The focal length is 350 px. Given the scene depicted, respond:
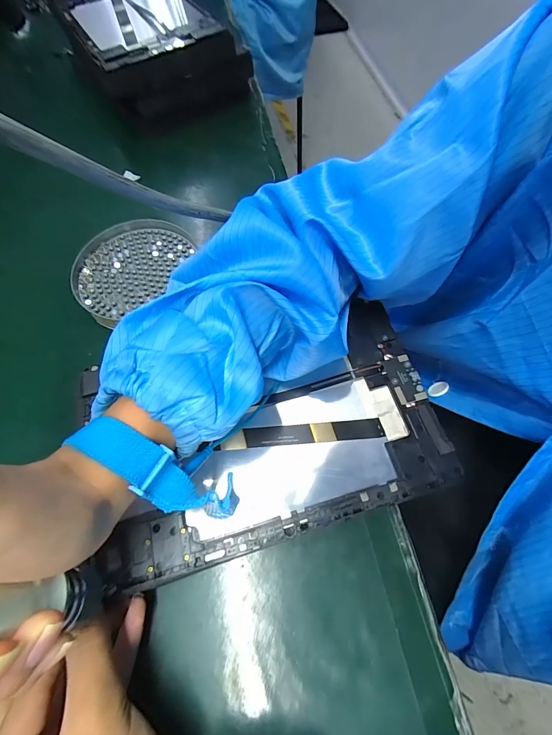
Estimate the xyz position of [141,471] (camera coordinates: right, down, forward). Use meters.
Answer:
(-0.061, 0.046, 0.161)

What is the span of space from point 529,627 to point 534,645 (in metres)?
0.011

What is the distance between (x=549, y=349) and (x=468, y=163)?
0.393 ft

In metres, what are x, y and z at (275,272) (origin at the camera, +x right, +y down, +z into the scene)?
(0.000, -0.054, 0.190)

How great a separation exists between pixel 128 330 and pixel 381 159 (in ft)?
0.628

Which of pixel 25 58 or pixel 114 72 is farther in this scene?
pixel 25 58

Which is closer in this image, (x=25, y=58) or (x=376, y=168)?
(x=376, y=168)

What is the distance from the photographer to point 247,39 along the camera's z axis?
857 mm

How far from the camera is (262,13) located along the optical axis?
0.819 m

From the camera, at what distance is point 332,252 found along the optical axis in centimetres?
23.0

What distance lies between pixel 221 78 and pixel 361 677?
1.896 ft

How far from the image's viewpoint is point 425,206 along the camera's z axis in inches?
7.57

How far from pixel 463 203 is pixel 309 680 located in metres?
0.290

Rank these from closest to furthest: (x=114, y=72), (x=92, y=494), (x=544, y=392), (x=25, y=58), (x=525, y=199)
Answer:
(x=92, y=494)
(x=525, y=199)
(x=544, y=392)
(x=114, y=72)
(x=25, y=58)

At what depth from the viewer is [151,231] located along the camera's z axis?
13.42 inches

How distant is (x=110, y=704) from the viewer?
169mm

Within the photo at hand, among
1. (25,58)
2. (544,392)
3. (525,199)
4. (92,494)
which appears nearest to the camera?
(92,494)

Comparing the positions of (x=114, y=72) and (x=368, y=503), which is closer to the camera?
(x=368, y=503)

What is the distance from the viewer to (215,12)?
86.6 centimetres

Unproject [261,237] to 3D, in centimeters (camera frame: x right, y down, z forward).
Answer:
(-0.9, -7.8, 20.2)

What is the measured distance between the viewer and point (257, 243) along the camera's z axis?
0.205 metres

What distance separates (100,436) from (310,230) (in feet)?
0.536

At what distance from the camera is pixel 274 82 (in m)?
0.993
